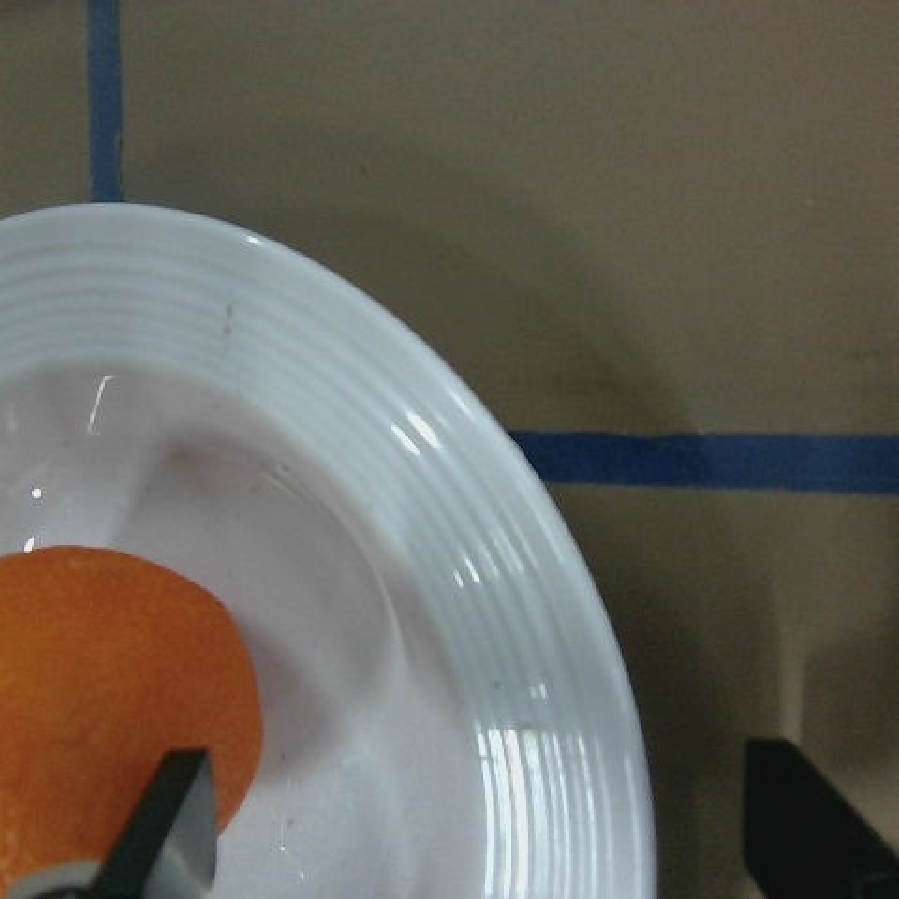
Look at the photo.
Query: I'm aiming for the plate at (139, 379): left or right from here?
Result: left
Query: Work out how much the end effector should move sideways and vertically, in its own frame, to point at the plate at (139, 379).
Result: 6.5 cm left and 7.0 cm up
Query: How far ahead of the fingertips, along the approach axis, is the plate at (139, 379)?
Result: around 2.0 cm
